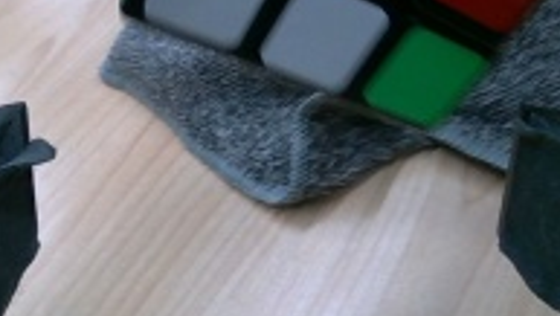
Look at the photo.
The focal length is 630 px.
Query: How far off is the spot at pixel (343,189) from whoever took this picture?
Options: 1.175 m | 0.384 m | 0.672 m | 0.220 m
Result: 0.220 m
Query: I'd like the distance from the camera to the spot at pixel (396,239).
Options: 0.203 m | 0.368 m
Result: 0.203 m
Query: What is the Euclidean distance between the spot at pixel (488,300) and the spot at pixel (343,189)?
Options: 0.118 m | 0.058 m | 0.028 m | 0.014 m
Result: 0.058 m
